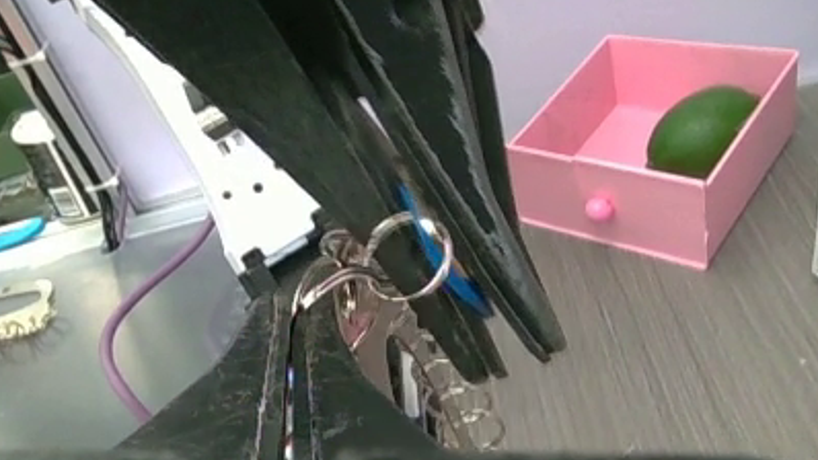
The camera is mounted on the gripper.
The z-distance from the camera to the pink box is 57.1cm.
From the image, the width of the pink box is estimated at 16.5cm.
